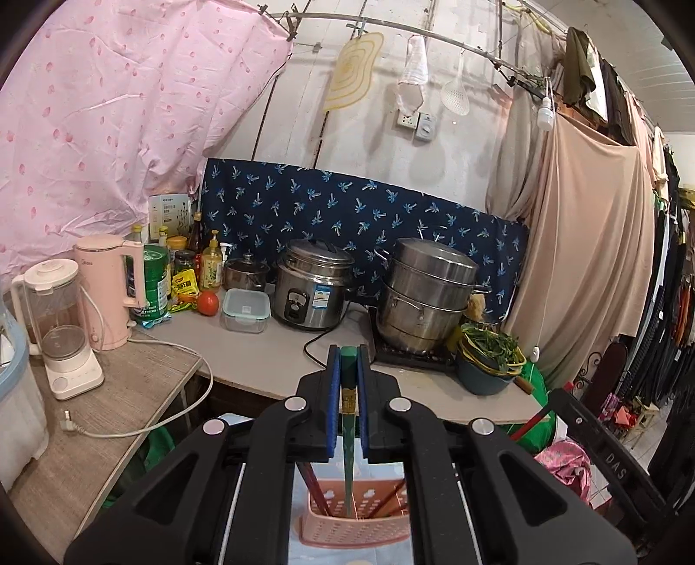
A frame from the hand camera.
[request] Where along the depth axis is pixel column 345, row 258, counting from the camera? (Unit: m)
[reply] Around 0.848 meters.
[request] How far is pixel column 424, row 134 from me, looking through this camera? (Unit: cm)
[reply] Around 100.2 centimeters.
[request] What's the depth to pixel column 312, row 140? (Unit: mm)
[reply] Around 1038 millimeters.
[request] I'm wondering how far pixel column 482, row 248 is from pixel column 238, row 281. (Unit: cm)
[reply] Around 101.1 centimeters.
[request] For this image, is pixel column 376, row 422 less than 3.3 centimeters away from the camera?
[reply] No.
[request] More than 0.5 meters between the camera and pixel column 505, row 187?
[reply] Yes.
